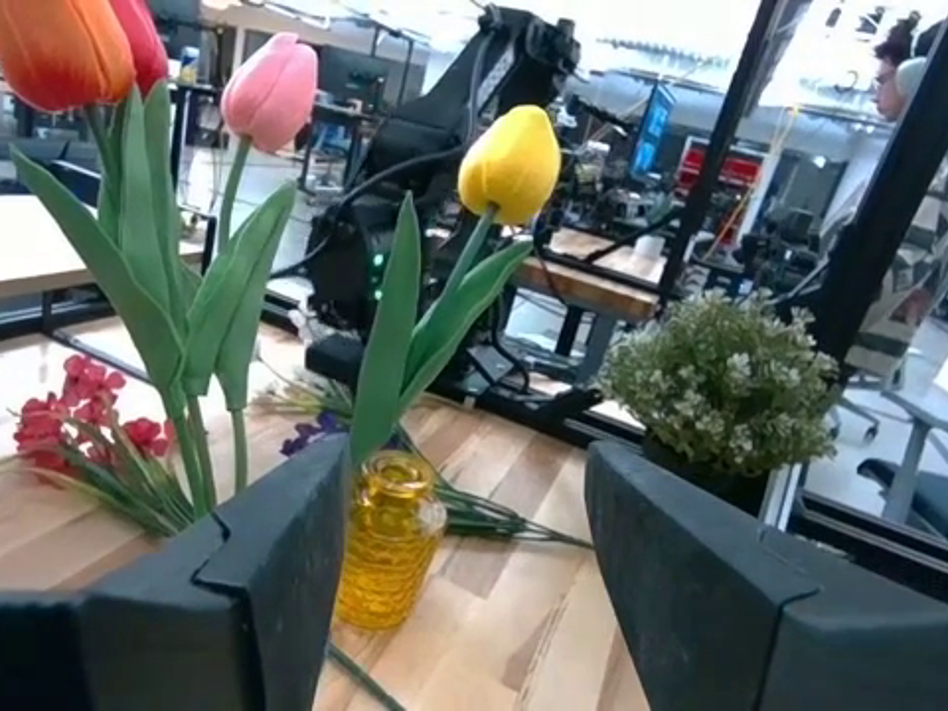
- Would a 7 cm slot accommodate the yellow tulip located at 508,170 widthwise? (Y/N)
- Y
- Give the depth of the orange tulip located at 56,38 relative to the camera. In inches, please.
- The orange tulip located at 56,38 sits about 6.8 in away.
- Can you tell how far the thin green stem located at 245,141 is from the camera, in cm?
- The thin green stem located at 245,141 sits about 24.8 cm away.
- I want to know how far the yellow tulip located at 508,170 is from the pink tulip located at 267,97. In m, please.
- Best guess: 0.097 m.
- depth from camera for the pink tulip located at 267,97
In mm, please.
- Roughly 240 mm from the viewpoint.
